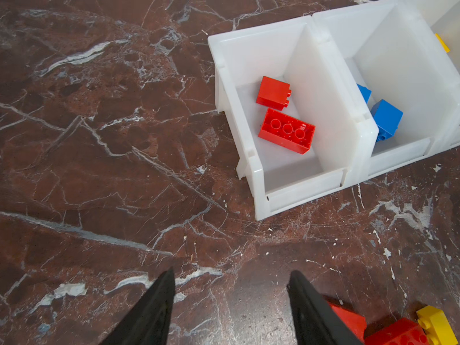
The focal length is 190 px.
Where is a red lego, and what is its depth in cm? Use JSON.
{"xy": [275, 91], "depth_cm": 26.1}
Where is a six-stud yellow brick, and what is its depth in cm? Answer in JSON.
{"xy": [432, 320], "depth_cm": 21.3}
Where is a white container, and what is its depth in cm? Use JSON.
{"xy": [291, 52], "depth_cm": 24.5}
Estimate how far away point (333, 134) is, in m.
0.219
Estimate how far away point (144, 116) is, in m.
0.258
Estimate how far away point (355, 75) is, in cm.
29.6
